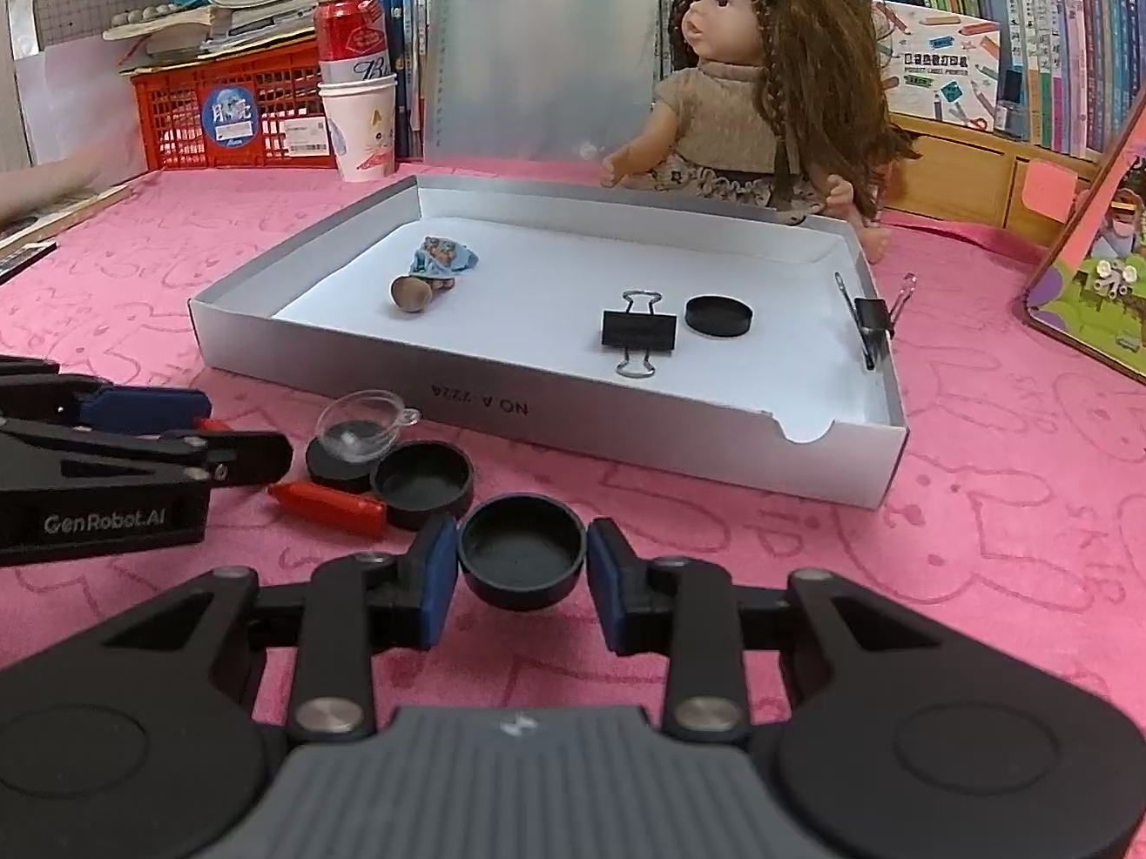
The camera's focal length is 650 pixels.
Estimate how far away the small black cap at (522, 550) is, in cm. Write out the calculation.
Actual size ~ 3.0 cm
Edge pixels: (522, 494), (522, 612)
Size in the image = 612 - 494 = 118 px
Depth = focal length * actual size / size in the image = 650 * 3.0 / 118 = 16.5 cm
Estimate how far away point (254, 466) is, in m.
0.200
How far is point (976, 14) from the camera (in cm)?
41.0
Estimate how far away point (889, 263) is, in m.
0.395
